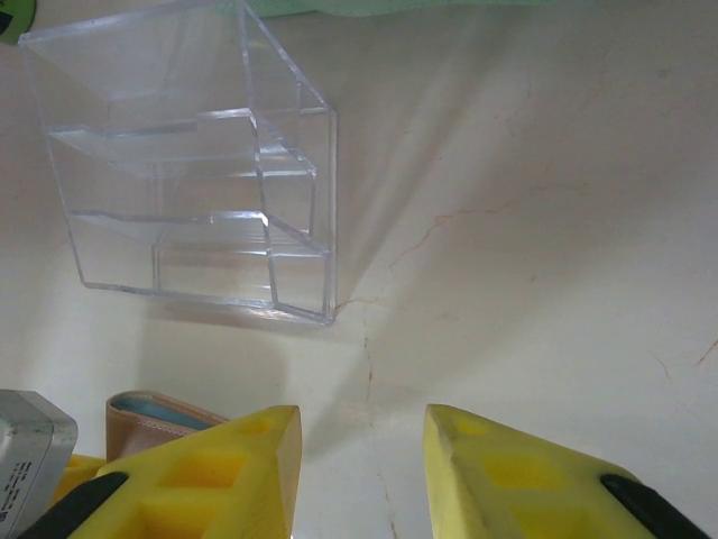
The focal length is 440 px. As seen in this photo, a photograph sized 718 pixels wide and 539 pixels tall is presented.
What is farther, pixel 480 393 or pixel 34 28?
pixel 34 28

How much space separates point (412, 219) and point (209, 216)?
4.08 inches

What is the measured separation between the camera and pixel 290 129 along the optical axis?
19.6 centimetres

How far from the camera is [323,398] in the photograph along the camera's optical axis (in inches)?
8.17

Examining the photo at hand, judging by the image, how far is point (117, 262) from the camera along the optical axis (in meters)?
0.249

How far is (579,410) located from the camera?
165 millimetres

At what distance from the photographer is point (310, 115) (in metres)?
0.191

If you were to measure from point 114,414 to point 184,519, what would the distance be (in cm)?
20.0

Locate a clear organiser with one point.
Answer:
[191, 191]

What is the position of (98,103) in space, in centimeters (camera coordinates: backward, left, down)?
(-23.9, 14.2, -9.1)

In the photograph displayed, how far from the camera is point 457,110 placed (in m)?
0.169

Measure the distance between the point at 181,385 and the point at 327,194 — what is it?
0.448 feet

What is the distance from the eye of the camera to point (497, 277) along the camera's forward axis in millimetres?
171

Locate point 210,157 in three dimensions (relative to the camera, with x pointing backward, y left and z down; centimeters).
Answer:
(-20.9, 7.0, -5.3)

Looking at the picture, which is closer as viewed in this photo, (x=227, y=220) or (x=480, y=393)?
(x=480, y=393)

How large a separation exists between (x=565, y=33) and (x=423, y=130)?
0.192 feet

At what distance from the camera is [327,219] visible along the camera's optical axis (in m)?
0.194

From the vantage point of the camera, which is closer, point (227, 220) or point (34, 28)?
point (227, 220)
